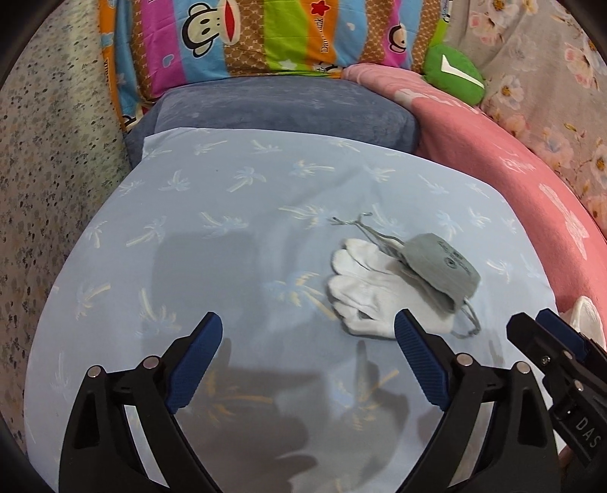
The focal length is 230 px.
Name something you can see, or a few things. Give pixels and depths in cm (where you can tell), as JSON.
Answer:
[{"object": "striped monkey-print pillow", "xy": [247, 38]}, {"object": "grey drawstring pouch", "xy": [440, 267], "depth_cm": 18.6}, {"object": "light blue palm-print pillow", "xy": [227, 227], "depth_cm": 21.0}]

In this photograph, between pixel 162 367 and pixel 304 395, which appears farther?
pixel 304 395

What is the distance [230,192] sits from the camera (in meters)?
0.241

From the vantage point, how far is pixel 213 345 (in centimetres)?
9.8

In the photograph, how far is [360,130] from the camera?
1.742 feet

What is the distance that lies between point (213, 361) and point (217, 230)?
0.391ft

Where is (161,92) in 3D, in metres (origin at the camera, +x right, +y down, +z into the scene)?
(-0.470, -0.496, 0.506)

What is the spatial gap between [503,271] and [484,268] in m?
0.041

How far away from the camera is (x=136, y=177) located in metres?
0.254

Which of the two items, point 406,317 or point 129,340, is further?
point 129,340

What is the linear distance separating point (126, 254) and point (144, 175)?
14.3 centimetres

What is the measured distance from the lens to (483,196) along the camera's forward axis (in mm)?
317

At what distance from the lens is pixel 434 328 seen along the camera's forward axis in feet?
0.511

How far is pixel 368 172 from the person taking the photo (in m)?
0.289

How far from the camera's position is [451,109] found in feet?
1.746

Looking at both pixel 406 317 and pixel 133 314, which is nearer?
pixel 406 317

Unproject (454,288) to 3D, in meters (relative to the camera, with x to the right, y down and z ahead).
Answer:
(0.123, 0.034, 0.168)

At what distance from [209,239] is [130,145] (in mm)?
653
